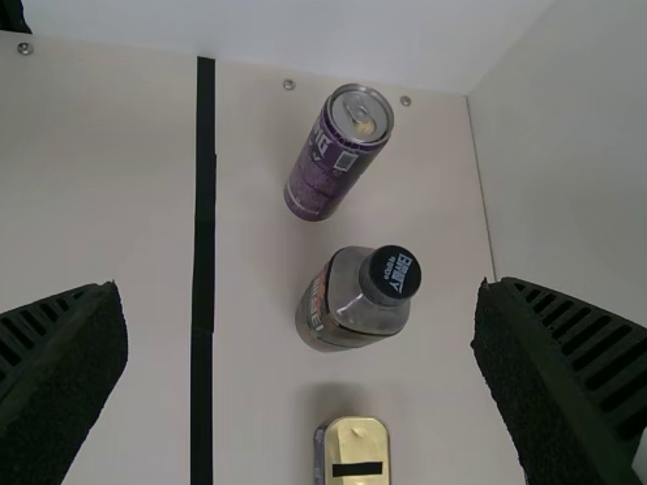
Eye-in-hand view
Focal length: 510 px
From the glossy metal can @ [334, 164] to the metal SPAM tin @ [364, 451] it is 9.2 inches.
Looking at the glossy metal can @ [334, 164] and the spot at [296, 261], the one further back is the spot at [296, 261].
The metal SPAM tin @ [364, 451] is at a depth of 16.2 inches.
